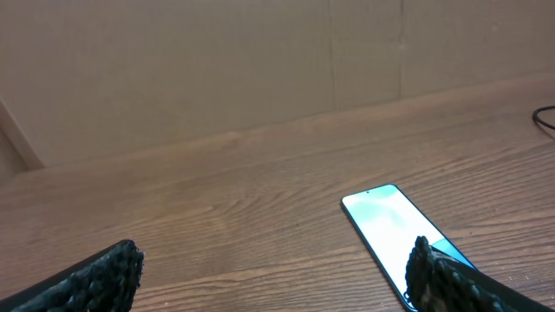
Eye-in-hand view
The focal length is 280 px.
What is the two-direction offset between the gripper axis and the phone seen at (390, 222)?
0.125 meters right, then 0.131 meters down
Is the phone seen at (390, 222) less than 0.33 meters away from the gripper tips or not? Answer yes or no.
yes
